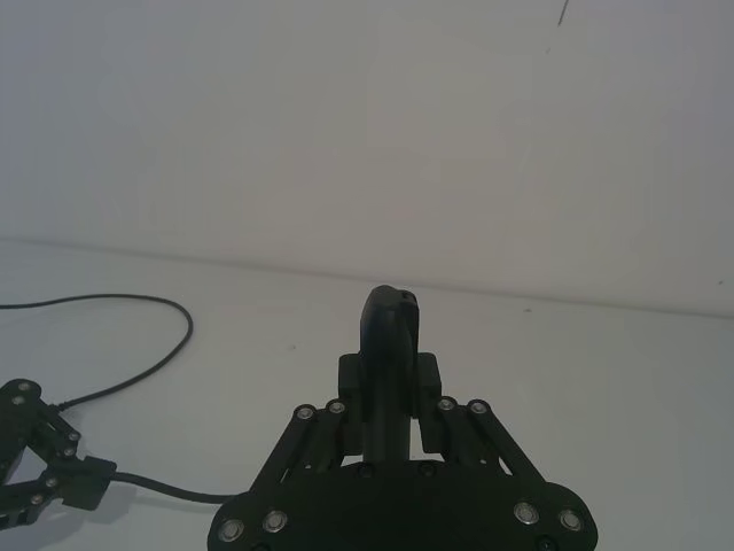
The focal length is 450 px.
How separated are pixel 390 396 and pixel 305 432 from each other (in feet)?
0.101

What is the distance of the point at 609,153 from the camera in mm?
483

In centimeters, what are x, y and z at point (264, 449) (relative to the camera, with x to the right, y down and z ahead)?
(-7.9, 13.1, 33.9)

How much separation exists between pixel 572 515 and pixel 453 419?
0.159ft

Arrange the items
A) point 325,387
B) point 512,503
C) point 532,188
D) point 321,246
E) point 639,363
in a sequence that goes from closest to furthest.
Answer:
1. point 512,503
2. point 325,387
3. point 639,363
4. point 532,188
5. point 321,246

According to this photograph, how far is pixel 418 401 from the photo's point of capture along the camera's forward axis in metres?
0.155

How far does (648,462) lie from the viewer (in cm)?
34.5

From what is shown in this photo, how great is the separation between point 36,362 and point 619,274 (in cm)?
62.8

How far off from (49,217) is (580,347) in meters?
0.728

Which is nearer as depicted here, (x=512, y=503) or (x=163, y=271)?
(x=512, y=503)

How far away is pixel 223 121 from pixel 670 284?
572 mm

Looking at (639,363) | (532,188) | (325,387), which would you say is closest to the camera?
(325,387)

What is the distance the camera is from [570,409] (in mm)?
387

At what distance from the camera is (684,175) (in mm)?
476

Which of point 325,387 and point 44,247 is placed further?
point 44,247

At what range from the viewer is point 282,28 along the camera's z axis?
19.06 inches

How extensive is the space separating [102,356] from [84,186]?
0.317m

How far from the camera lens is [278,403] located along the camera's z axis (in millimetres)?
378

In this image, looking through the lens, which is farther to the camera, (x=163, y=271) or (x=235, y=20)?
(x=163, y=271)

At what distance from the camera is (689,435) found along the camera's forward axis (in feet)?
1.210

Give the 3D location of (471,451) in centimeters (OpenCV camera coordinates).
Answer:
(3.0, 5.1, 13.0)

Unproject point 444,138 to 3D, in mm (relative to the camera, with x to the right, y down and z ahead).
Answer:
(85, -154, 506)

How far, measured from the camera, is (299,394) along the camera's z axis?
387 mm
